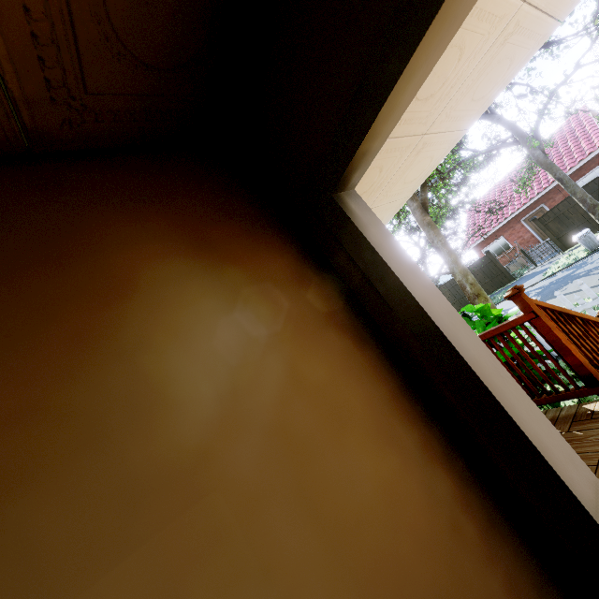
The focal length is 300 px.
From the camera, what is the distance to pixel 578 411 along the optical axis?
2.63 metres

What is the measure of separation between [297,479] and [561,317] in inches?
121

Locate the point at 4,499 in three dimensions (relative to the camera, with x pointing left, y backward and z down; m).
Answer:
(0.67, -0.68, 0.45)

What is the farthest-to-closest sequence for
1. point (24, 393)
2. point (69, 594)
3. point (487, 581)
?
point (487, 581) > point (24, 393) > point (69, 594)

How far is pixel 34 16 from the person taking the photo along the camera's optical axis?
0.85 meters

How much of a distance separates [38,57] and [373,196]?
303cm

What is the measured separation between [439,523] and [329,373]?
61 centimetres

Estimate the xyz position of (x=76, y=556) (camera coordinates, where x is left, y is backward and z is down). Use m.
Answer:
(0.50, -0.68, 0.58)

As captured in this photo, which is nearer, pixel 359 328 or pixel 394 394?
pixel 394 394

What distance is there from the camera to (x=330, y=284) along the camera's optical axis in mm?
1358

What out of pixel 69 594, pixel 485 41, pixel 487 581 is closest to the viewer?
pixel 69 594

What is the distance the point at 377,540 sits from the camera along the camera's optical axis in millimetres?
918

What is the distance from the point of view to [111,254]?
1054 millimetres

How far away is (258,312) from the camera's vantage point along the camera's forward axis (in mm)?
1154

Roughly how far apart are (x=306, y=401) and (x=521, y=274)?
916 inches

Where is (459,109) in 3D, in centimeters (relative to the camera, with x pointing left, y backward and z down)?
(-153, -287, -182)

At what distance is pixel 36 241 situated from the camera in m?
0.98

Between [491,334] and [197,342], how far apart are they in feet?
9.75

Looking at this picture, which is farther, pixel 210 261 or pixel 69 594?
pixel 210 261

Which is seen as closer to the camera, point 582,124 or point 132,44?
point 132,44

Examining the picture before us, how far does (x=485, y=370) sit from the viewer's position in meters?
1.08

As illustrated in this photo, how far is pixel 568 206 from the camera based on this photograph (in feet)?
53.6

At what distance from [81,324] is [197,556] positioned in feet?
2.35
